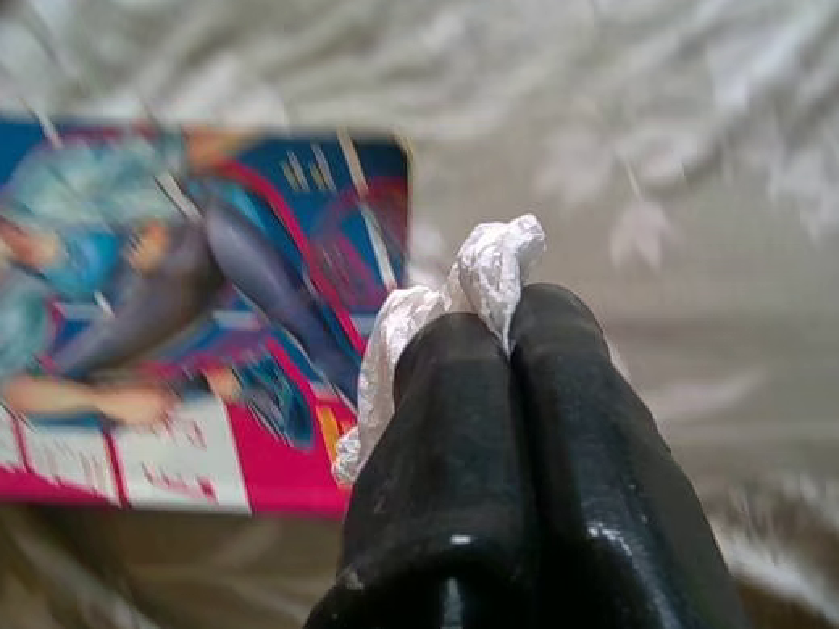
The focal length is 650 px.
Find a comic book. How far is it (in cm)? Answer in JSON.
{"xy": [184, 284], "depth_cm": 24.0}
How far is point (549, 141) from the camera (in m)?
0.274
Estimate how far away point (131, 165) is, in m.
0.244
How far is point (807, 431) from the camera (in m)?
0.258
